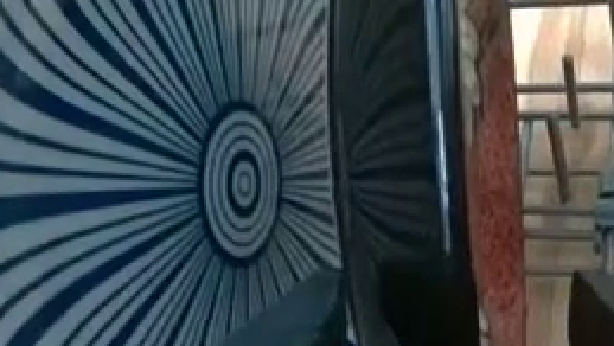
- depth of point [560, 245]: 29 cm
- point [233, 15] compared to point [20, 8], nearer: Point [20, 8]
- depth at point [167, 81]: 17 cm
